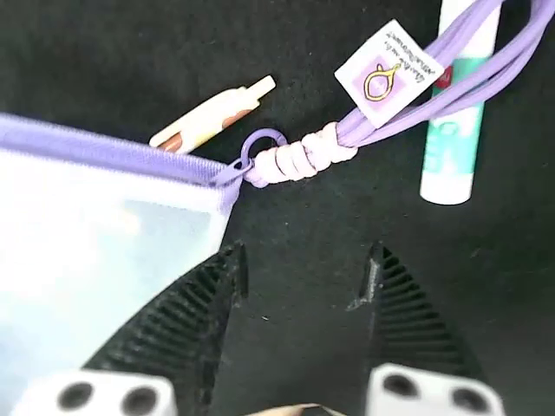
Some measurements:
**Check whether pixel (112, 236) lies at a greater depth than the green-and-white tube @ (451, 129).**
Yes.

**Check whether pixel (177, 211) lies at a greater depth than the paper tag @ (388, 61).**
Yes.

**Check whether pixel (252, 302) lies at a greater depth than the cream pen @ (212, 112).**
Yes.

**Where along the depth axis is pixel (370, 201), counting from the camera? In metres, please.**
0.195 m.

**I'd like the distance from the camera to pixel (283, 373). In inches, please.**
9.7 in.

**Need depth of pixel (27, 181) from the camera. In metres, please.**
0.198 m.

